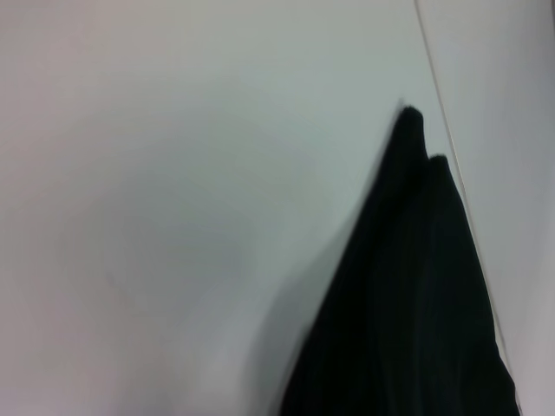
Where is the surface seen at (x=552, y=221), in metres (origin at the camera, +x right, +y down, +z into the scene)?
(0.381, 0.014, 0.724)

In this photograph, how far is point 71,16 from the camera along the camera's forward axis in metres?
0.122

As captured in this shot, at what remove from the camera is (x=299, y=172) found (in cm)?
20.3

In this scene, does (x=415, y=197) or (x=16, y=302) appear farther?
(x=415, y=197)

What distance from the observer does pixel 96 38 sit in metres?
0.127

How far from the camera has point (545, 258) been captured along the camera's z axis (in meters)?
0.670

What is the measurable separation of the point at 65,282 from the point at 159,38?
0.069m

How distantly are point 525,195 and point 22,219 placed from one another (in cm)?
56.5

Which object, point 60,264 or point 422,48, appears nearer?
point 60,264

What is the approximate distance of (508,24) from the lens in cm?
52.4

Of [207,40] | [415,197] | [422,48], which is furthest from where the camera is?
[422,48]

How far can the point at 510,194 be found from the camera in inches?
20.16

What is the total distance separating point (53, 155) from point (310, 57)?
12.4 cm

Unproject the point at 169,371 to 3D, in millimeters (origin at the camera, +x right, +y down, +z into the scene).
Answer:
(-28, 44, 144)

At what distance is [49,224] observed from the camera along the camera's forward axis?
11.6 centimetres

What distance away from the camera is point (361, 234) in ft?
0.798

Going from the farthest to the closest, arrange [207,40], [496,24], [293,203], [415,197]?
[496,24] → [415,197] → [293,203] → [207,40]

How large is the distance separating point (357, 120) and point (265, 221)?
89 mm

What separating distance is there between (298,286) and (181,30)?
10.0cm

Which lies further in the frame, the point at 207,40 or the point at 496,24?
the point at 496,24

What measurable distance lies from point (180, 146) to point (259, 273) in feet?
0.177

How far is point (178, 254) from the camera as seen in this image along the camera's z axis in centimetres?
14.8

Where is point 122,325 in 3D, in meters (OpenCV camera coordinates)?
(-0.037, 0.028, 0.132)
